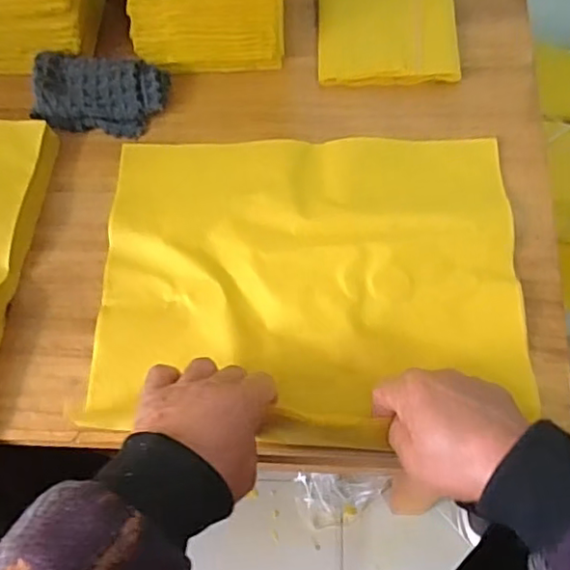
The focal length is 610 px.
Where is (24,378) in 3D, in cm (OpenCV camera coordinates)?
(-19.1, 7.0, 44.5)

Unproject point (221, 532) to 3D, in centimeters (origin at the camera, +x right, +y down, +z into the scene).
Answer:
(-8.9, 34.5, 80.5)

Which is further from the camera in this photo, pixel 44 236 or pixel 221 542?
pixel 221 542

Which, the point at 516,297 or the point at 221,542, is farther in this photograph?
the point at 221,542

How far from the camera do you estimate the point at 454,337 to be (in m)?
0.434

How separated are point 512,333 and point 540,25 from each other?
2.446 feet

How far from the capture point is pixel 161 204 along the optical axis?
50.1cm

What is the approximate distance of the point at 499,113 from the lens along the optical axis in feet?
1.765

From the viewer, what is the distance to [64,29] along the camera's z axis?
0.558 m

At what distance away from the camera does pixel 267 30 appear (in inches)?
21.51

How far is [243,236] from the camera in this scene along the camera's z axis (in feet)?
1.572

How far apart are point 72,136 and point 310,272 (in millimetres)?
253

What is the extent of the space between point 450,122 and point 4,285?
15.17 inches

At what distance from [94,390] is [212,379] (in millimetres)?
122

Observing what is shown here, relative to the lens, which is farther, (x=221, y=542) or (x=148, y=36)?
(x=221, y=542)

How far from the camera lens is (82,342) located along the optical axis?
0.457 meters

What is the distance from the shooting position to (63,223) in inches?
20.11

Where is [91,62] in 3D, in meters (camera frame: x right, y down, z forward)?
(-0.167, -0.188, 0.565)

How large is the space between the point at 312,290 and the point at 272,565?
508 mm

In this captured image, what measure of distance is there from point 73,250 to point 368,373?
0.254 m

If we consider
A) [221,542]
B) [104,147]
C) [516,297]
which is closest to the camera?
[516,297]

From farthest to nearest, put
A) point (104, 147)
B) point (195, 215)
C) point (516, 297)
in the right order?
point (104, 147) > point (195, 215) > point (516, 297)

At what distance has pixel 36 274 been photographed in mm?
490
